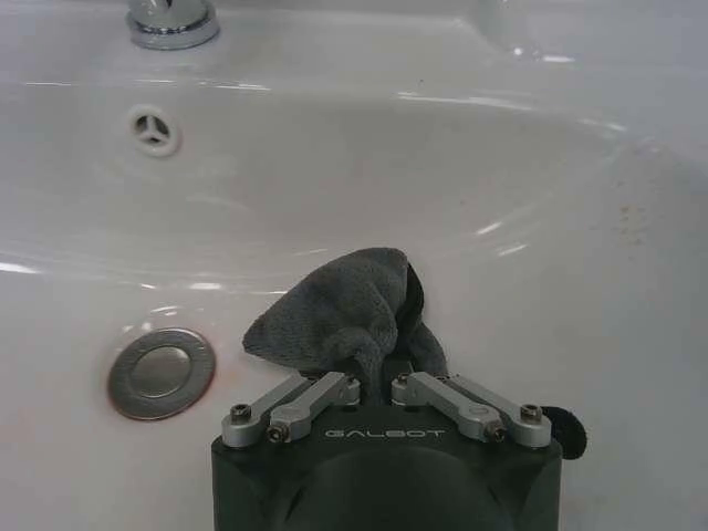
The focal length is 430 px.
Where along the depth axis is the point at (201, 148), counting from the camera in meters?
The point at (201, 148) has a depth from the camera of 0.246 meters.

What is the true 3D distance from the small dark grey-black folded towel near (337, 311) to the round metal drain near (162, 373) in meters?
distance from the small dark grey-black folded towel near (337, 311) to the round metal drain near (162, 373) is roughly 0.120 meters

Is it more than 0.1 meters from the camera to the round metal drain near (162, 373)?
Yes.

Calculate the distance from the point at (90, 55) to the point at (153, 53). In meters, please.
The Euclidean distance from the point at (90, 55) to the point at (153, 53) measures 0.034 meters.

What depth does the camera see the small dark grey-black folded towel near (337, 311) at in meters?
The distance between the camera and the small dark grey-black folded towel near (337, 311) comes out to 0.210 meters.

